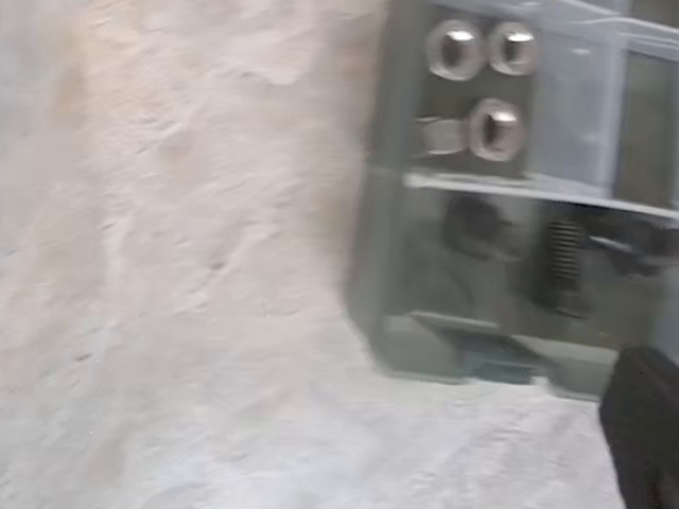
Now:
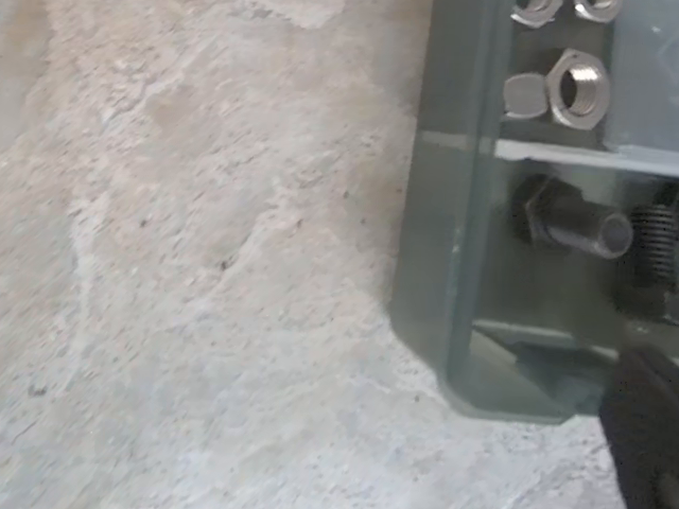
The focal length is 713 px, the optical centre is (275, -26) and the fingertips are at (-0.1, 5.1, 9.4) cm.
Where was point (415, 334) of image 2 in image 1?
[362, 320]
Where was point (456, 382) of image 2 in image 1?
[384, 356]
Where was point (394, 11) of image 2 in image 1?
[351, 69]
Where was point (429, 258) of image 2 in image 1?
[370, 262]
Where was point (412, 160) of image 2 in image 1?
[363, 186]
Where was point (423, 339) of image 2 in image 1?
[366, 324]
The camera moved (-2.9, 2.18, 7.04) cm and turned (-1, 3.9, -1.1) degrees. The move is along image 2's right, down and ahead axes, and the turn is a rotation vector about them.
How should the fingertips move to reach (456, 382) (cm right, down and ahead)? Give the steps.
Match in image 1: (384, 356)
Lens distortion: small
With the camera's turn undone = (384, 356) rotated by (1, -3.9, 1.1) degrees = (327, 339)
Parallax in x = 327 - 456 = -129 px
Pixels from centre = 327 - 275 = 52 px
Depth = (focal length × move right - pixels from centre × move ahead) / parallax = (713 × (-2.9) - 52 × 7.04) / (-129) = (-2067.7 - 366.08) / (-129) = -2433.78 / (-129) = 18.9 cm
Right of the camera ≈ 4.8 cm
Down from the camera ≈ 10.1 cm
From the fingertips = (right, down, depth) - fingertips = (4.8, 10.1, 18.9) - (-0.1, 5.1, 9.4) = (4.9, 5.0, 9.5) cm
Would the fingertips close on that exact spot? no
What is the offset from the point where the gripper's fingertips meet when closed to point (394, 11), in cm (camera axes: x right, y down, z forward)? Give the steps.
Match in image 1: (351, 69)
Lens distortion: small
With the camera's turn undone = (351, 69) rotated by (1, -3.9, 1.1) degrees = (300, 57)
Parallax in x = 300 - 394 = -94 px
Pixels from centre = 300 - 275 = 25 px
Depth = (focal length × move right - pixels from centre × move ahead) / parallax = (713 × (-2.9) - 25 × 7.04) / (-94) = (-2067.7 - 176) / (-94) = -2243.7 / (-94) = 23.9 cm
Right of the camera = (x - centre x) × depth / focal length = (394 - 275) × 23.9 / 713 = 4.0 cm
Down from the camera = (y - centre y) × depth / focal length = (11 - (-26)) × 23.9 / 713 = 1.2 cm
From the fingertips = (right, down, depth) - fingertips = (4.0, 1.2, 23.9) - (-0.1, 5.1, 9.4) = (4.1, -3.9, 14.5) cm
Would the fingertips close on that exact spot? no
